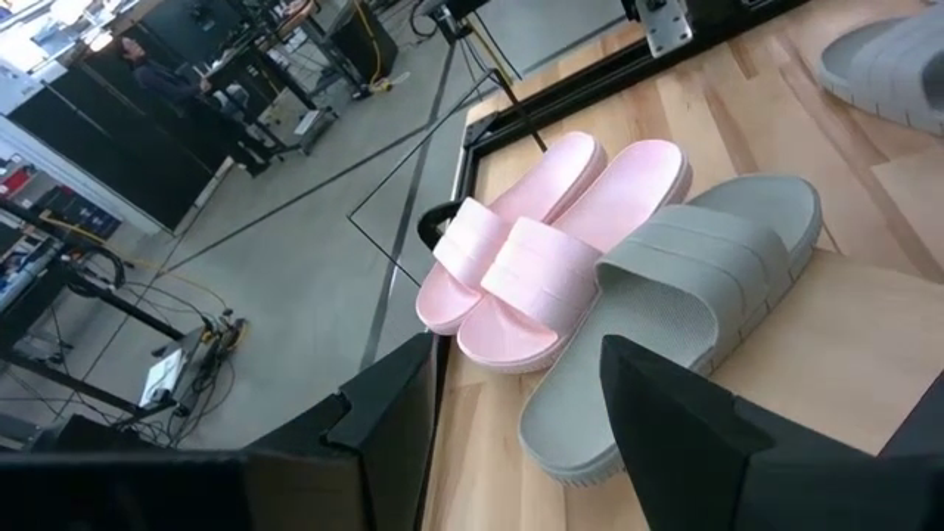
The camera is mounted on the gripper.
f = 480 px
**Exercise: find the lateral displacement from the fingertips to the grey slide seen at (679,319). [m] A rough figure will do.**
right 0.14 m

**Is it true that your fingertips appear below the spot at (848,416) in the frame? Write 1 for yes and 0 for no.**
0

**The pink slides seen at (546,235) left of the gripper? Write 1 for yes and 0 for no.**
0

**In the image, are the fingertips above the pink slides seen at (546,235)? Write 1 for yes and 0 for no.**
0

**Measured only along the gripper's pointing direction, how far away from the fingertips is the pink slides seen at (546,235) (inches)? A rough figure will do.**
11 in

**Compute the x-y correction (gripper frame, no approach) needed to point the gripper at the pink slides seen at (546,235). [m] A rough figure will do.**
right 0.05 m / down 0.05 m

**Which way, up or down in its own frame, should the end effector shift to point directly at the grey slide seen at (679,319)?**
down

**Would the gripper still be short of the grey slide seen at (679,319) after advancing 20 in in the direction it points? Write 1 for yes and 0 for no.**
0

